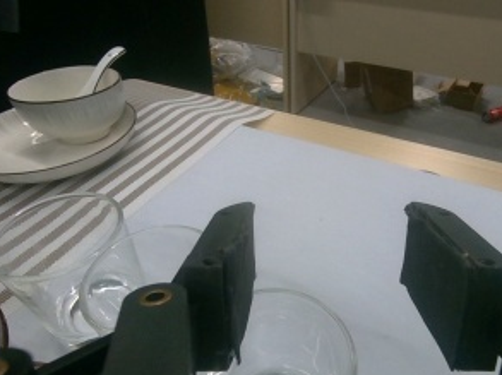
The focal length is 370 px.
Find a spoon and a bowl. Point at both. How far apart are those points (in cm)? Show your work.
Spoon: at (100, 69), depth ≈ 44.8 cm
Bowl: at (67, 103), depth ≈ 37.7 cm
Gap in the image plane ≈ 6.1 cm
Depth gap = 44.8 - 37.7 = 7.1 cm
Straight-line distance = √(gap in the image plane² + depth gap²) = √(6.1² + 7.1²) = 9.4 cm
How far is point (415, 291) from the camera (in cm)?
9.4
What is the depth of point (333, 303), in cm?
27.7
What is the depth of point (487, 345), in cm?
7.4
